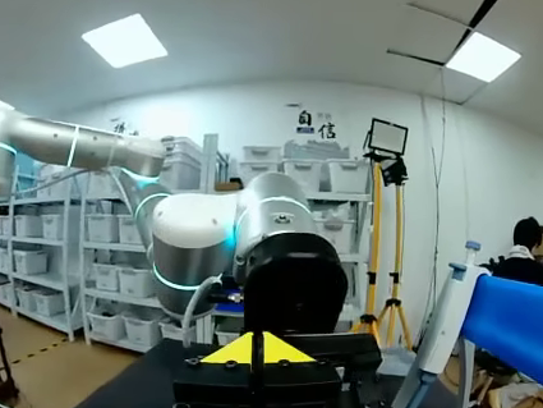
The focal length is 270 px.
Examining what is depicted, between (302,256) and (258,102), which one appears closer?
(302,256)

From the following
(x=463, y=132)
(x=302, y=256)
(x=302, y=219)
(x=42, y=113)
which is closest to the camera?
(x=302, y=256)

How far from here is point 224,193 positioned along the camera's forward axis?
1.88 metres

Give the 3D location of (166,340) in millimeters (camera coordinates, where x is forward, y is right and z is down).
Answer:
(636, -291, 373)

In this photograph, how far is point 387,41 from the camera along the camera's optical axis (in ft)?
5.83

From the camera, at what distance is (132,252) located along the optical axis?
235.0cm

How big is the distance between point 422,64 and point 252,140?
1785 millimetres

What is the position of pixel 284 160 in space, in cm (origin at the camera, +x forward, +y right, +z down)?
(190.9, 9.1, -31.1)

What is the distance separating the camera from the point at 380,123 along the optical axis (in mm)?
1576

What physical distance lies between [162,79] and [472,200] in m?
3.44

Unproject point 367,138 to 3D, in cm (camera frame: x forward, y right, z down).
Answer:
(162.8, 61.3, -42.9)

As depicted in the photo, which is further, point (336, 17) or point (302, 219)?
point (336, 17)

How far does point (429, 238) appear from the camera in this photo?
2224 millimetres

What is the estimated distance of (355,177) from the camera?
182.0cm

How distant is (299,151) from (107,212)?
1.97 m

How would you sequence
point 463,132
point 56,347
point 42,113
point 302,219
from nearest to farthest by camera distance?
point 302,219, point 56,347, point 463,132, point 42,113

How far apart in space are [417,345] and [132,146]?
275.3 centimetres

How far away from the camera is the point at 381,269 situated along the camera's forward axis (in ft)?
7.14

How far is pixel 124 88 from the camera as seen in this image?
2510 mm

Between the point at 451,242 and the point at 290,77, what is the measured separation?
226.8 cm

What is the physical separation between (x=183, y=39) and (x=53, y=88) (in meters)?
1.78

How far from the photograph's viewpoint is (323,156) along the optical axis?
2375 mm

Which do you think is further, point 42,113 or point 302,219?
point 42,113
